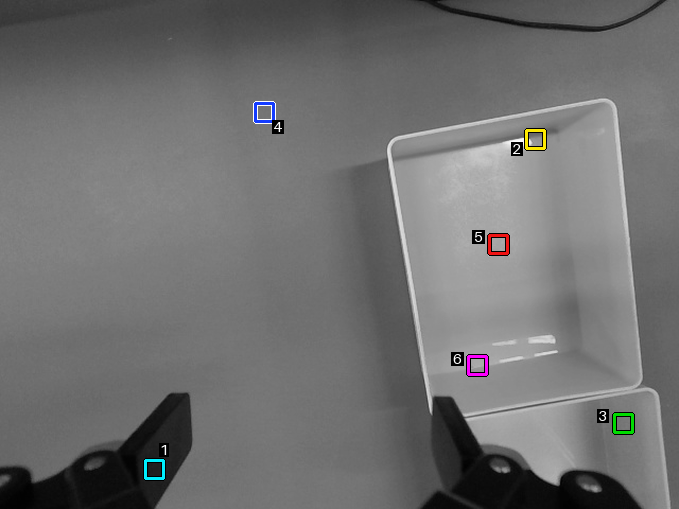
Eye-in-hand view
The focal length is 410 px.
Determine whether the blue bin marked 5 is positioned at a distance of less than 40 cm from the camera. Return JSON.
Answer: {"estimate": false}
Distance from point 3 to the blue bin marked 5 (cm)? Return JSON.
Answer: {"estimate_cm": 28.1}
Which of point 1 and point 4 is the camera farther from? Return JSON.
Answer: {"estimate": "point 4"}
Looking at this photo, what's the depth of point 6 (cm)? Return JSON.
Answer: {"estimate_cm": 56.6}
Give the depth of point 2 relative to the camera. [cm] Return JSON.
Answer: {"estimate_cm": 53.4}
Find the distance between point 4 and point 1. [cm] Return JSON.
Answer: {"estimate_cm": 48.1}
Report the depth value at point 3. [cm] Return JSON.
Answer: {"estimate_cm": 52.7}
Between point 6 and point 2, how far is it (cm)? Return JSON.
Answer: {"estimate_cm": 31.2}
